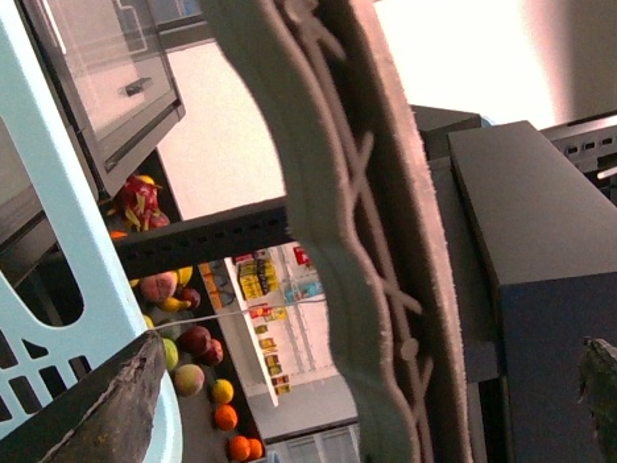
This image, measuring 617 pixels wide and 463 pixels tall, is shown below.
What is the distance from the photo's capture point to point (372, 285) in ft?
0.234

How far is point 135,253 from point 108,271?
0.498 metres

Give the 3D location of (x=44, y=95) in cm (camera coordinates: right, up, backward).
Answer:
(-11.7, 6.0, -23.7)

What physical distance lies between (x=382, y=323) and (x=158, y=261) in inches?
27.65

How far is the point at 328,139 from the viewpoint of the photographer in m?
0.069

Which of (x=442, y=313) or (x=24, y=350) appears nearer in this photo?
(x=442, y=313)

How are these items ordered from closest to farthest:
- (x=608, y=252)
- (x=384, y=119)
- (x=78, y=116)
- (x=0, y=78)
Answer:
(x=384, y=119), (x=0, y=78), (x=608, y=252), (x=78, y=116)

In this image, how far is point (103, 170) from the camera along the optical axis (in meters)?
0.811

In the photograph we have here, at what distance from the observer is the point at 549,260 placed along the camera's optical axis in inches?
13.26

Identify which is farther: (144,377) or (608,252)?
(608,252)

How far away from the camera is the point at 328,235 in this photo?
0.235 ft

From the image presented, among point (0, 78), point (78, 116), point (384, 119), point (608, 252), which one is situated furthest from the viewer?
point (78, 116)

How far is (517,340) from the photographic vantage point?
33.2 centimetres

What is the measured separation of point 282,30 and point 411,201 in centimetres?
2.9

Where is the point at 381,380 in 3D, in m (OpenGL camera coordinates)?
(0.011, -0.021, -0.075)

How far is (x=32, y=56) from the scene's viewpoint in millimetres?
237

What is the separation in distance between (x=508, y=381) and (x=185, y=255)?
0.504 metres

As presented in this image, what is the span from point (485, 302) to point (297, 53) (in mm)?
345

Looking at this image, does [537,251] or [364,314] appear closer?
[364,314]

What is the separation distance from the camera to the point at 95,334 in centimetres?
26.0

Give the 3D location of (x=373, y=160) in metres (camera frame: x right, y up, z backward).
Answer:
(0.009, 0.010, -0.074)

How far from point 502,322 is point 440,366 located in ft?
0.899

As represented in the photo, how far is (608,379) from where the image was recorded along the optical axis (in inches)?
3.46
